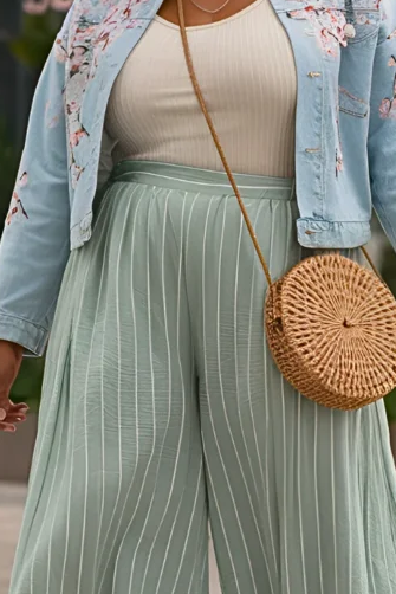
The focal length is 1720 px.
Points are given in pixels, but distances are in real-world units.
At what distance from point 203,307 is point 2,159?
26.4 ft

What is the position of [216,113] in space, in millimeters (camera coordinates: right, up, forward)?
(28, 273, 2562)

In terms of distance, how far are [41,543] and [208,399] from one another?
329 millimetres

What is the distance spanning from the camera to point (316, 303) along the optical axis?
2.52 m

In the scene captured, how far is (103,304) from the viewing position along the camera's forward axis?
2.63 metres

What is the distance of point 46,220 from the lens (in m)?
2.73

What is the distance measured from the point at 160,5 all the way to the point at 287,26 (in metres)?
0.21

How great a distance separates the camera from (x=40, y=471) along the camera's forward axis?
2.65 metres

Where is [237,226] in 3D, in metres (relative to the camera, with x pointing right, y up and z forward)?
(0.06, 0.10, 2.57)

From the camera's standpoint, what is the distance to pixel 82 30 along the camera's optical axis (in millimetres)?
2706

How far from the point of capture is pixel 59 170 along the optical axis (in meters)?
2.72

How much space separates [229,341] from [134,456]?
0.73ft

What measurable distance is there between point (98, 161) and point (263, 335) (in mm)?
367

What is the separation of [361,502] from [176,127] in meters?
0.63

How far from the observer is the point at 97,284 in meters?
2.65

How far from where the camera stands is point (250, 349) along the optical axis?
256 centimetres

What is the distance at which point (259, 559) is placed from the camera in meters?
2.62

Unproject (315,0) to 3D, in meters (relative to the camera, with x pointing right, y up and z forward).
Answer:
(0.17, 0.44, 2.58)
